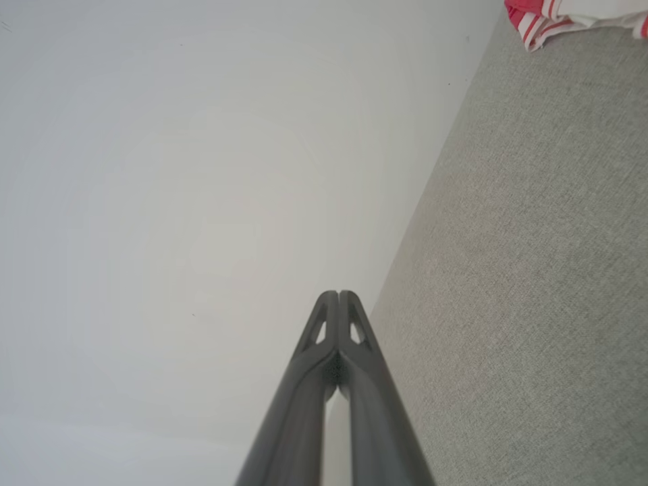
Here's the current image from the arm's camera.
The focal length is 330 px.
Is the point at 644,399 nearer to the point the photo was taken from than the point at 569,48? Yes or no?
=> Yes
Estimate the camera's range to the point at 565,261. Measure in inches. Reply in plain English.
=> The camera's distance to the point at 565,261 comes out to 6.3 inches.
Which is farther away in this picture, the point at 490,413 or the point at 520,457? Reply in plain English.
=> Of the pair the point at 490,413 and the point at 520,457, the one farther out is the point at 490,413.
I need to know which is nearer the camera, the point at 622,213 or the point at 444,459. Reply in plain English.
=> Of the point at 622,213 and the point at 444,459, the lower depth value goes to the point at 622,213.
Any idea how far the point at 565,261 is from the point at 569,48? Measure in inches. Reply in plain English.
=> The distance separating the point at 565,261 and the point at 569,48 is roughly 5.1 inches.
